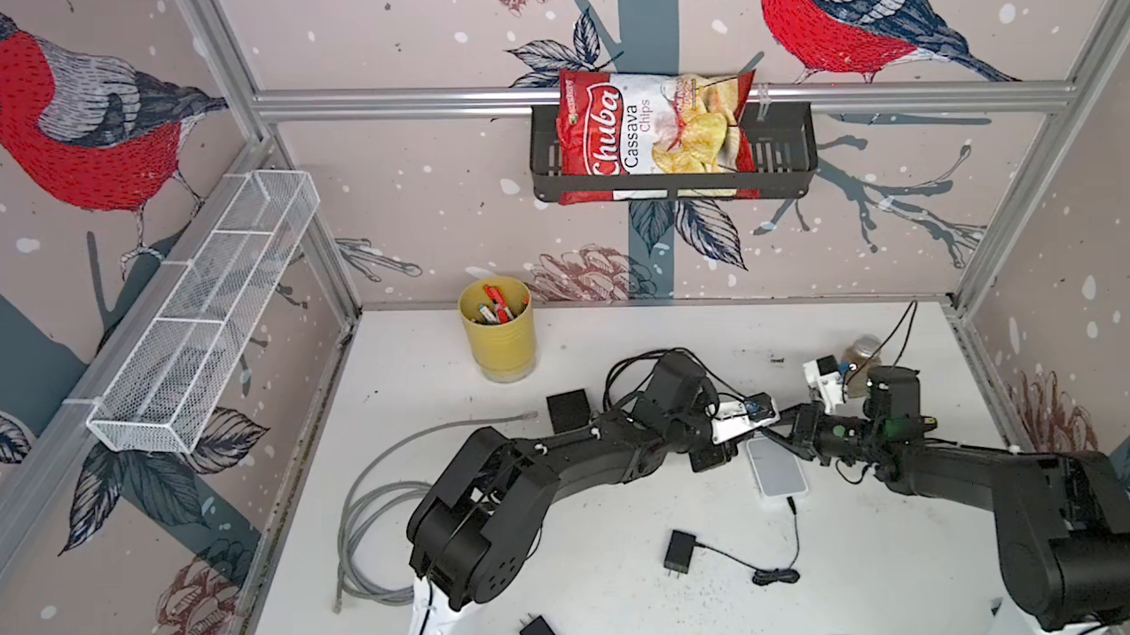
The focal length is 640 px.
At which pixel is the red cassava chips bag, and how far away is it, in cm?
(608, 122), 88.7 cm
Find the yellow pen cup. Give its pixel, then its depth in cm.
(500, 325), 100.4 cm
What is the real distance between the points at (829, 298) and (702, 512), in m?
0.550
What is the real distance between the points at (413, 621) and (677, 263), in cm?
81.1
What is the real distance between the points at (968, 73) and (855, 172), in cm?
20.8
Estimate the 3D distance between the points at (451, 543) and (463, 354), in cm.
58.7
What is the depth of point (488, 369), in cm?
110.1
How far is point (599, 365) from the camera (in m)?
1.130
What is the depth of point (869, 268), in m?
1.234
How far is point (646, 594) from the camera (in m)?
0.886
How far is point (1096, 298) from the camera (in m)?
0.924
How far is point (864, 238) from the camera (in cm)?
118.1
